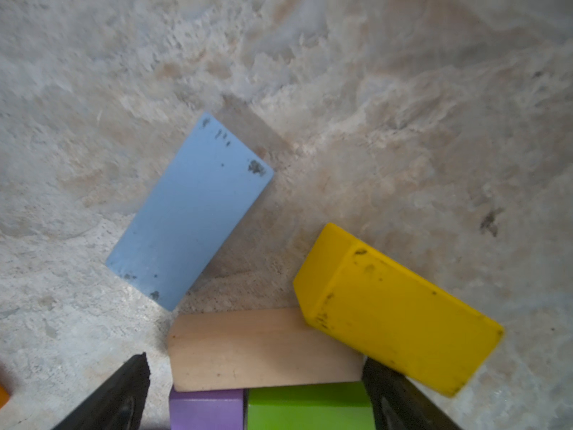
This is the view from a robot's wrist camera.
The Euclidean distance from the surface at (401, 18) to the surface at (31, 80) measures 5 in.
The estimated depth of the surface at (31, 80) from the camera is 3 in.
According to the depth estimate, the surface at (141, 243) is 3 in from the camera.
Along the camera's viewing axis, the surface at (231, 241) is 4 in out.
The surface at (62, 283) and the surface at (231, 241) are 3 in apart.
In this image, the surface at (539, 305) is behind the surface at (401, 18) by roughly 1 in.
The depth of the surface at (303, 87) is 4 in.
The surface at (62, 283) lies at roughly 3 in from the camera.
